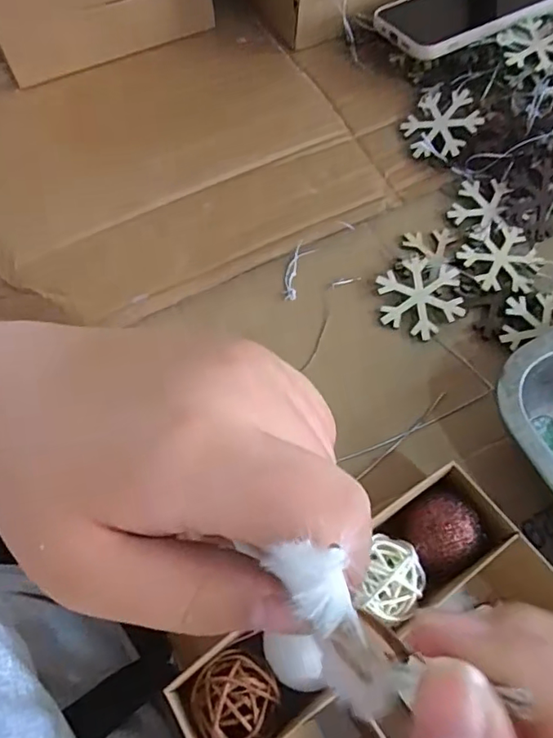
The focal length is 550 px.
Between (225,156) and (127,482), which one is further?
(225,156)

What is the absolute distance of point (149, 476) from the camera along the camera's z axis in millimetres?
117

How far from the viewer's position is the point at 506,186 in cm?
37.3

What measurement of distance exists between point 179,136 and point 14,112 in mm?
122

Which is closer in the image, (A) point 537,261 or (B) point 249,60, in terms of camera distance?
(A) point 537,261

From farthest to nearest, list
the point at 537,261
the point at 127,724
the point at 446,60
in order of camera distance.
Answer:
the point at 446,60 → the point at 537,261 → the point at 127,724

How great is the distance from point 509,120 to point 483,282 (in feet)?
0.412

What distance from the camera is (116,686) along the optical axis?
0.317 m

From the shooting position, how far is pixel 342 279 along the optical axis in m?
0.357

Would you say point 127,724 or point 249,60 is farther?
point 249,60

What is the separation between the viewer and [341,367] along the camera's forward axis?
0.332 meters

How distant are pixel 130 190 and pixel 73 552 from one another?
0.301 metres

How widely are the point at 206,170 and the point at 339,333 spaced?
5.91 inches

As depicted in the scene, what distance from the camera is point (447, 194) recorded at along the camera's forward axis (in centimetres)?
38.2

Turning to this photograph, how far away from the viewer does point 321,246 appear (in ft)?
1.202

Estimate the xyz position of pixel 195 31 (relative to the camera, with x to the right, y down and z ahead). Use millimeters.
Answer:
(-65, -272, 440)

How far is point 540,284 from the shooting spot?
34.7cm

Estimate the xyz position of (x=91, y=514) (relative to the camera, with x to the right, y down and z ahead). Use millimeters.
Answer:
(-39, 31, 118)

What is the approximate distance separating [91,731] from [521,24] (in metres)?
0.524

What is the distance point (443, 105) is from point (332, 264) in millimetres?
150

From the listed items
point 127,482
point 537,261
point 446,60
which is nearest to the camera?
point 127,482

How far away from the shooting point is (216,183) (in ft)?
1.242

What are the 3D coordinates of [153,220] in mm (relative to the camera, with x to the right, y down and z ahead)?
(-82, -99, 367)
